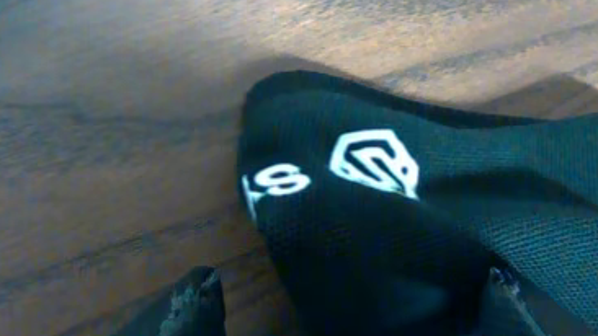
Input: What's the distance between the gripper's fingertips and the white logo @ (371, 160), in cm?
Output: 2.5 centimetres
